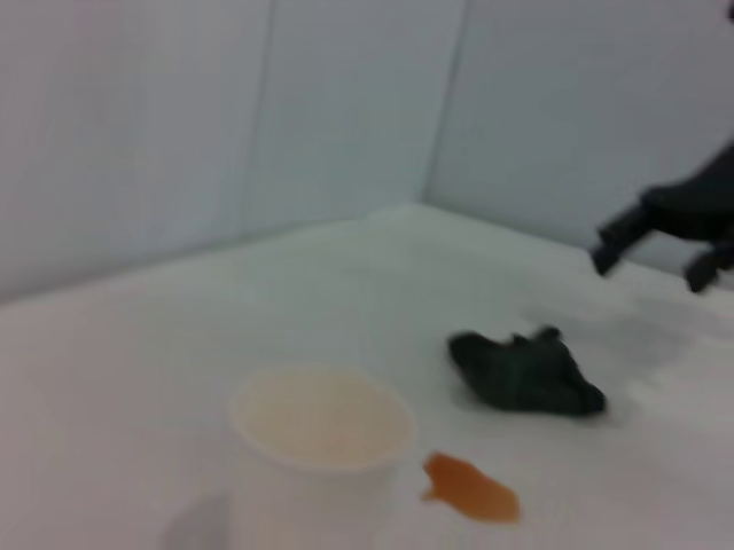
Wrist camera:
Q1. Could you tell me how far apart the spot at (x=655, y=215) and the spot at (x=415, y=455) really are? Reply in plain English.
A1. Straight-line distance, the spot at (x=655, y=215) to the spot at (x=415, y=455): 23.3 cm.

Q2. I need to know which of the spot at (x=165, y=313) and the spot at (x=666, y=23) is farther from the camera. Answer in a sentence.
A2. Seen from the camera, of the spot at (x=165, y=313) and the spot at (x=666, y=23) the further one is the spot at (x=666, y=23).

Q3. which is nearer, the spot at (x=266, y=207) or the spot at (x=669, y=242)
Answer in a sentence.
A3. Comparing how far the spot at (x=266, y=207) and the spot at (x=669, y=242) are from the camera, the nearer is the spot at (x=266, y=207).

Q4. Find which of the spot at (x=162, y=290) and the spot at (x=655, y=215) lies farther from the camera. Answer in a sentence.
A4. Seen from the camera, of the spot at (x=162, y=290) and the spot at (x=655, y=215) the further one is the spot at (x=162, y=290).

Q5. How far apart, point to point, are the spot at (x=162, y=290) and the spot at (x=165, y=313)? Answer in a sentence.
A5. The spot at (x=162, y=290) and the spot at (x=165, y=313) sit about 4.2 cm from each other.

Q6. Determine the distance from the spot at (x=669, y=242) to the spot at (x=666, y=23). Answer in a sentence.
A6. Measured point to point, the spot at (x=669, y=242) and the spot at (x=666, y=23) are 26.0 cm apart.

Q7. Check: the spot at (x=415, y=455) nearer than 20 cm to camera? Return a boolean.
A7. false

